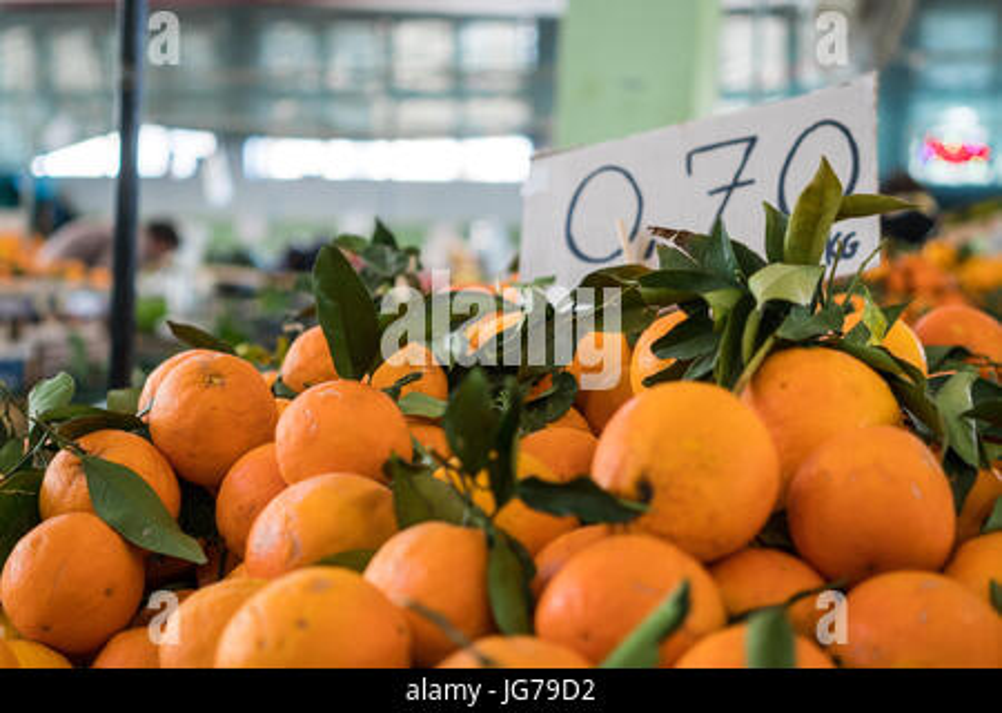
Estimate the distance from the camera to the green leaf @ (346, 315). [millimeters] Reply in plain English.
It's about 709 mm away.
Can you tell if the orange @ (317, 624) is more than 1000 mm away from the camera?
nope
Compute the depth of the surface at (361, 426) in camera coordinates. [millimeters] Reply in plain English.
It's roughly 671 mm from the lens.
